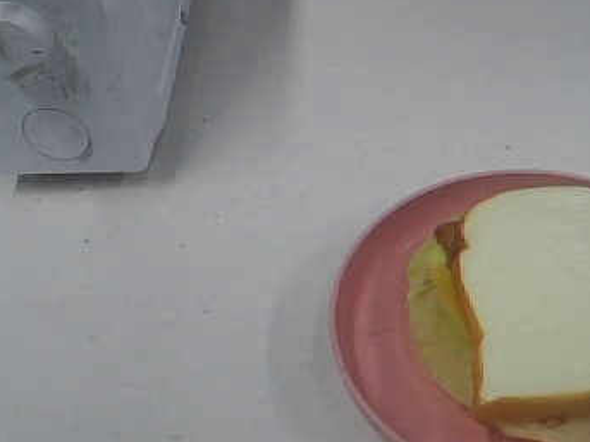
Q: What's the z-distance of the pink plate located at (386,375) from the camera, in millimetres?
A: 432 millimetres, roughly.
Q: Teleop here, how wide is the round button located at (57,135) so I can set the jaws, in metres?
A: Something like 0.036 metres.
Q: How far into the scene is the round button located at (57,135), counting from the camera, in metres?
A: Somewhere near 0.491 metres.
